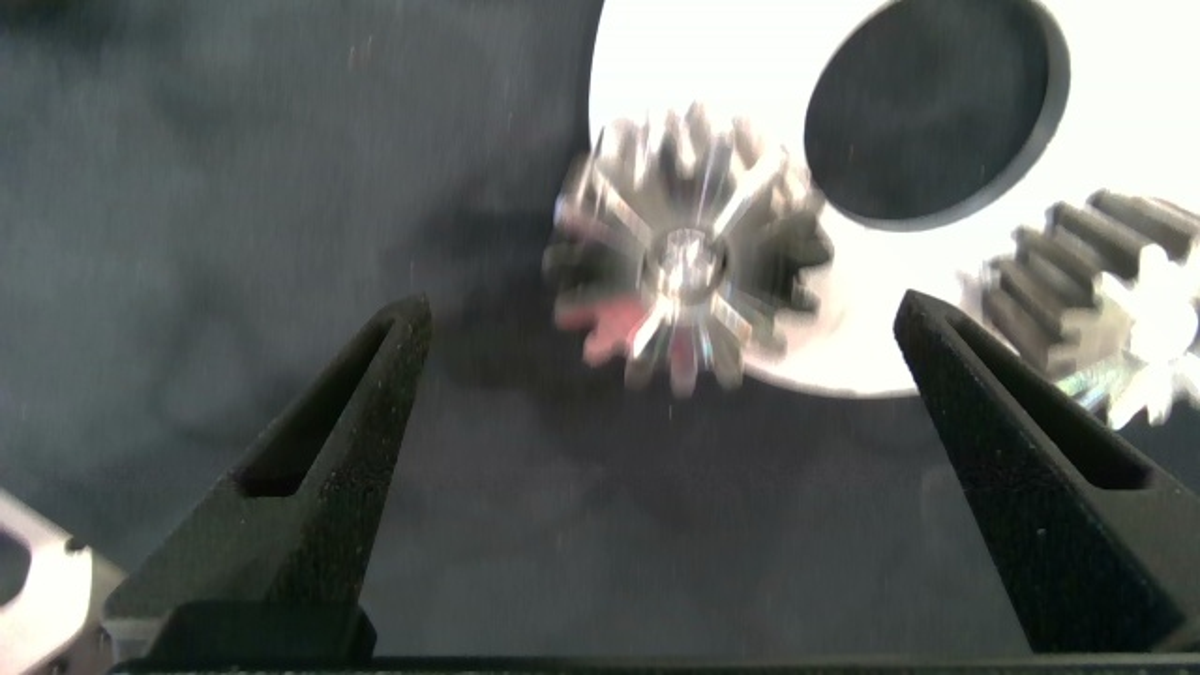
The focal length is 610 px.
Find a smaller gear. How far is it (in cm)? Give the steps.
Pixel: (685, 246)
Endpoints: (556, 215), (802, 283)
Apparent size = √((802 − 556)² + (283 − 215)²) = 255 px
Physical size ≈ 4.5 cm
Distance = focal length × physical size ÷ apparent size = 610 × 4.5 ÷ 255 = 10.8 cm
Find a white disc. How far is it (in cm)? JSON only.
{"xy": [735, 55], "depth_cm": 12.0}
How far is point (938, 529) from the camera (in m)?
0.194
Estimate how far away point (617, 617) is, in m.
0.228
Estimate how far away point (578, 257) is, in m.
0.108
